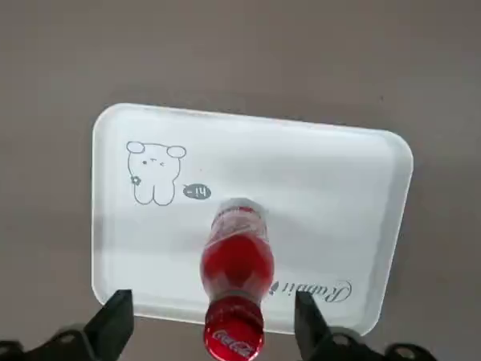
Tell me the along-axis distance from the gripper's tips to the red Coca-Cola bottle. Round it.
-> 3 centimetres
Does the red Coca-Cola bottle lie on the left-hand or right-hand side of the gripper?
A) right
B) left
-> A
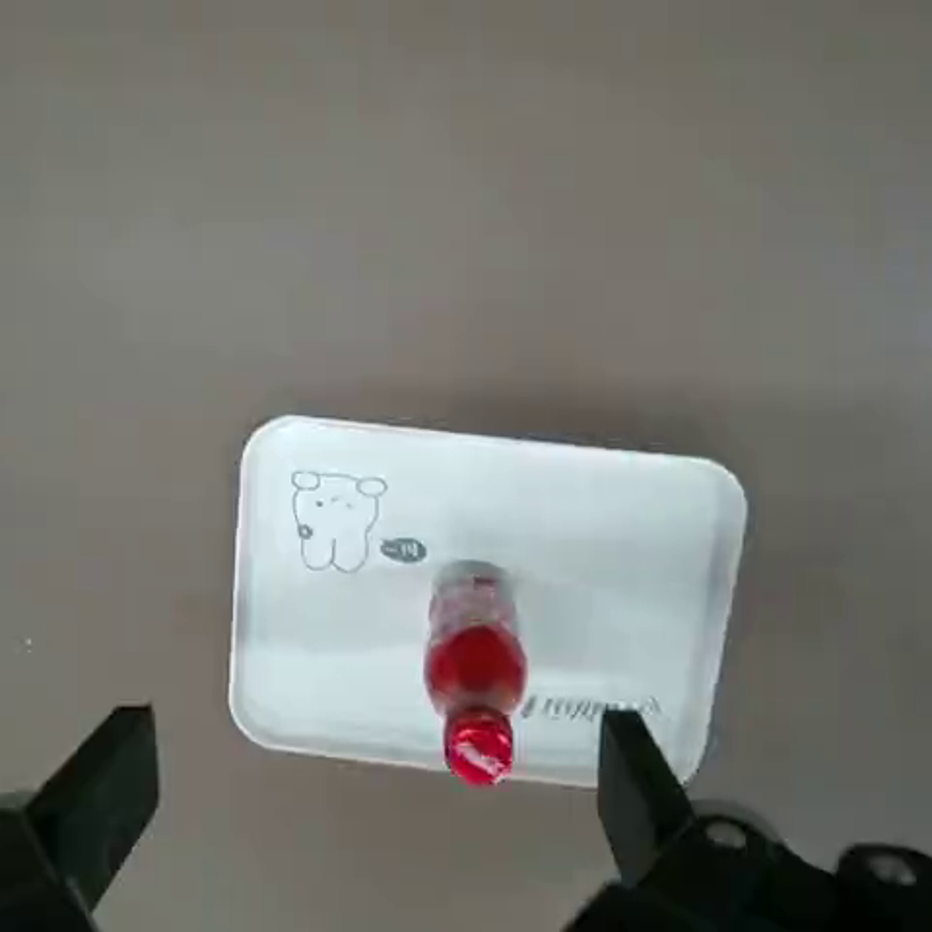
Tell me the along-axis distance from the gripper's tips to the red Coca-Cola bottle.
A) 7 centimetres
B) 11 centimetres
C) 4 centimetres
D) 19 centimetres
-> D
Does the red Coca-Cola bottle lie on the left-hand or right-hand side of the gripper?
A) left
B) right
-> B
